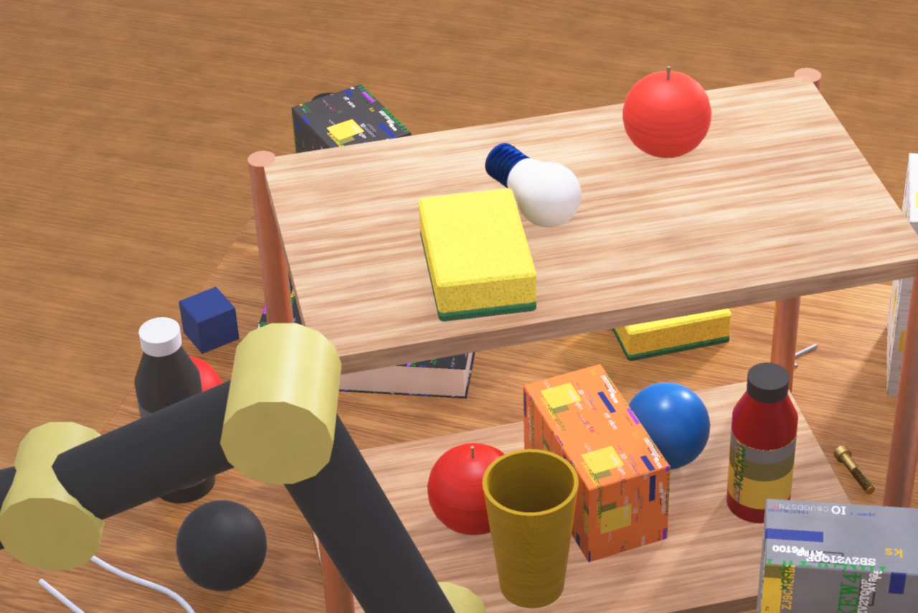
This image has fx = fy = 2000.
What depth would a depth sensor at the camera report for the sponge at [477, 255]? Use feet. Roughly is fine. Tell me briefly.
4 feet, roughly.

I'd like the distance from the camera to the cup at [531, 535]. Use feet. Roughly is fine. Tell me briefly.
Close to 5 feet.

How far are the box at [601, 460] and the sponge at [477, 255] from each other? Use feet. Roughly is fine. Tell me briefly.
1 foot

